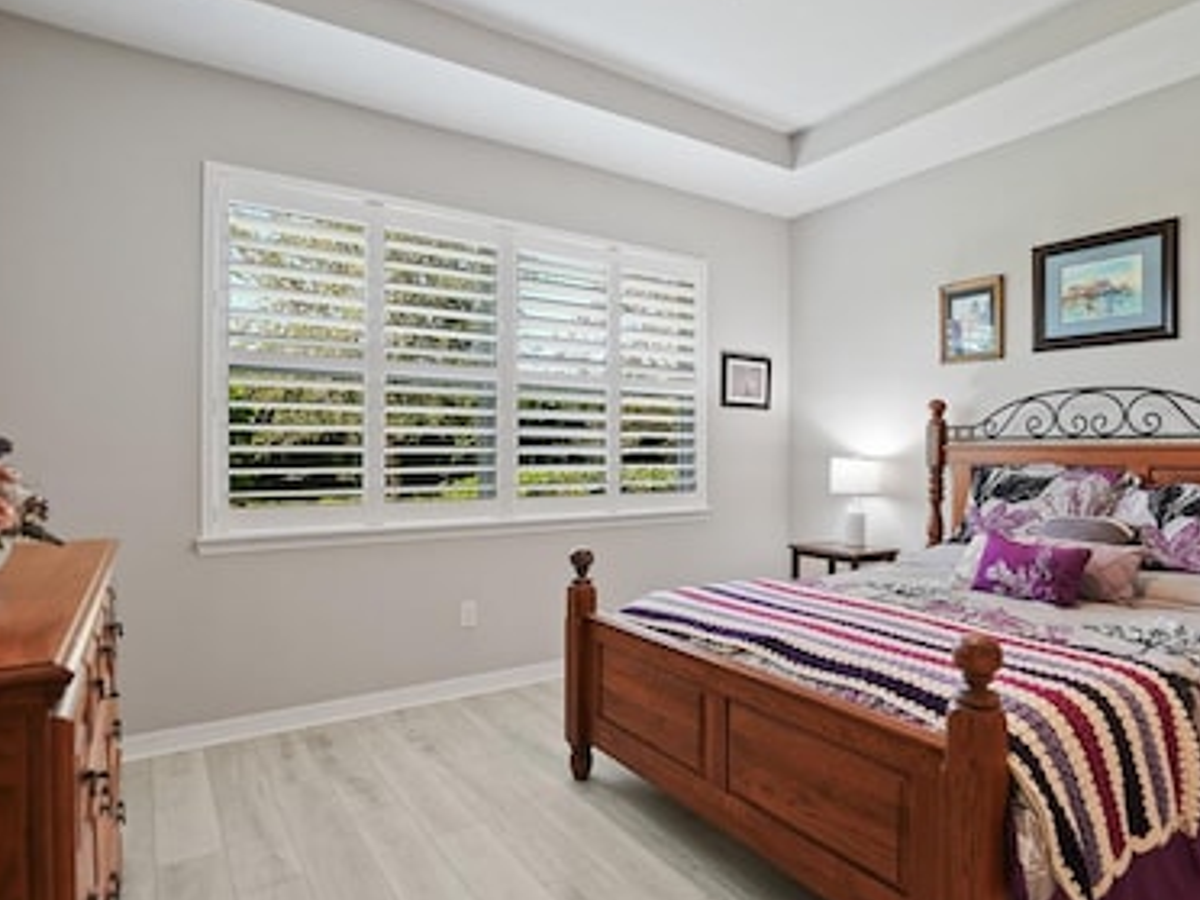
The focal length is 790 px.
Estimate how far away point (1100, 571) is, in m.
2.786
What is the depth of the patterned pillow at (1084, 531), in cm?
307.2
